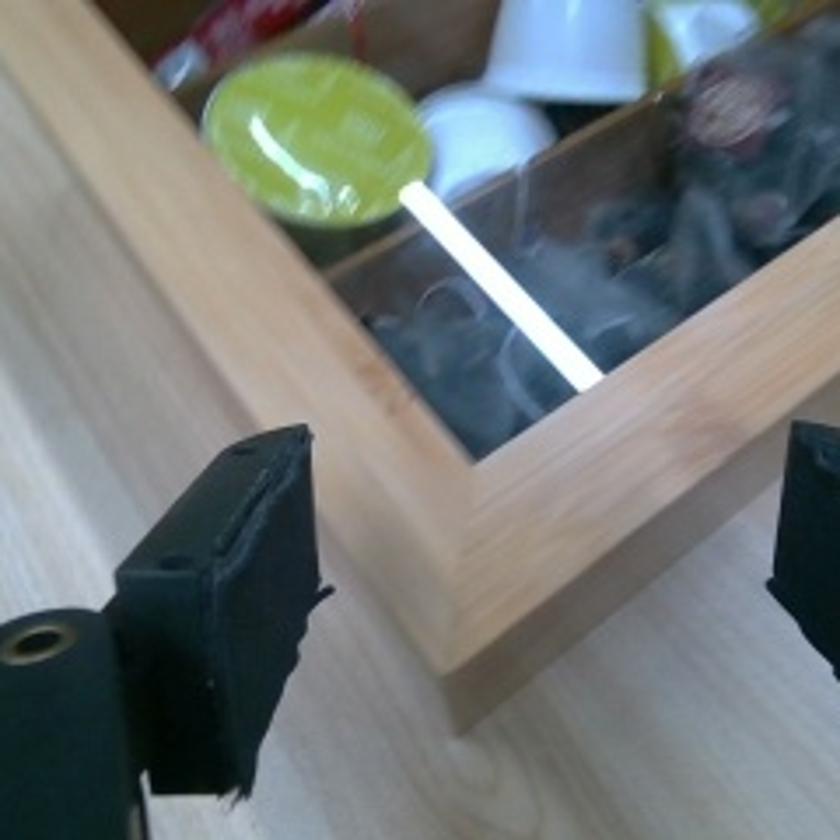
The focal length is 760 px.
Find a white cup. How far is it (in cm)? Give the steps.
Pixel: (568, 43)
Endpoints: (491, 52), (642, 52)
Apparent size = 642 - 491 = 151 px
Real size: about 4.1 cm
Depth = focal length * real size / apparent size = 760 * 4.1 / 151 = 20.6 cm
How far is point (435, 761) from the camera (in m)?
0.180
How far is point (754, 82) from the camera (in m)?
0.173
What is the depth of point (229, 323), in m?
0.142
